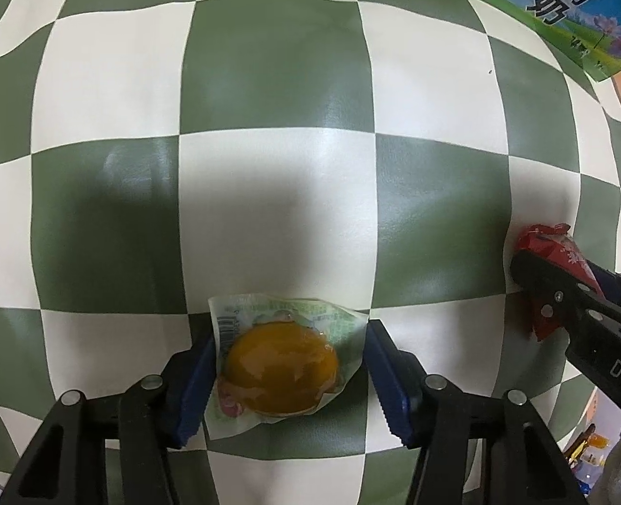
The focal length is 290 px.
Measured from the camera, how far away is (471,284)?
12.7 cm

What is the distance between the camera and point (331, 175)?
0.374 ft

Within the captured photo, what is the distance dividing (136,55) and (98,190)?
0.07m

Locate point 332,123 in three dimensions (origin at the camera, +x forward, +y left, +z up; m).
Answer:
(0.114, -0.010, 0.055)

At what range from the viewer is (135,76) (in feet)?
0.33

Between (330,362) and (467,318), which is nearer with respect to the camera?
(330,362)

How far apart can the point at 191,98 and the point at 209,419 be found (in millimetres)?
138

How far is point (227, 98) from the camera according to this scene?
0.11 m

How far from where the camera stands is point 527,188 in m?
0.13

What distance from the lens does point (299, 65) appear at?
11.0 centimetres

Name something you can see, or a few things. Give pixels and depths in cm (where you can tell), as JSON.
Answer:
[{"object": "red snack packet", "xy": [552, 243]}, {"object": "green-and-white checkered tablecloth", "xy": [280, 80], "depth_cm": 10.9}, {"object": "orange jelly", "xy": [282, 372], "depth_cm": 9.1}]

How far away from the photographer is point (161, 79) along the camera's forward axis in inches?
4.01

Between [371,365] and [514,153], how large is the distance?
136 millimetres

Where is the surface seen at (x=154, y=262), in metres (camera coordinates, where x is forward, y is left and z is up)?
(0.109, 0.066, -0.004)

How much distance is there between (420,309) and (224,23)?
0.17 meters

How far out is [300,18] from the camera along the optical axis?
4.23 inches
